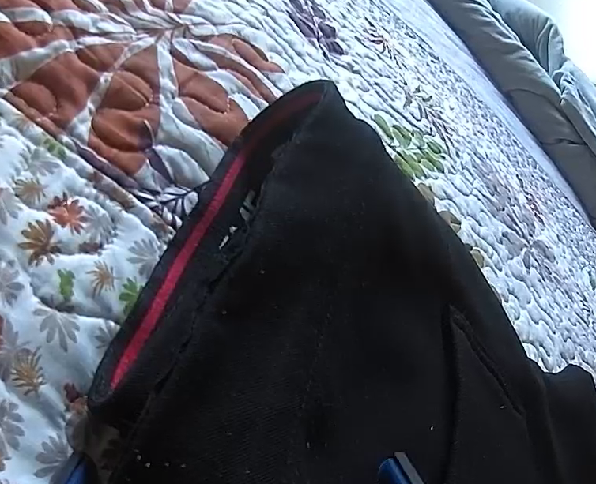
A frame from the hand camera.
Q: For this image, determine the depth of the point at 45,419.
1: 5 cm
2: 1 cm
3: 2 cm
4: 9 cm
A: 4
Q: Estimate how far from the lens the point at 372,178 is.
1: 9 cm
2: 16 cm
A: 2
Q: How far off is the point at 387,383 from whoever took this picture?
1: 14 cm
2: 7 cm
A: 1
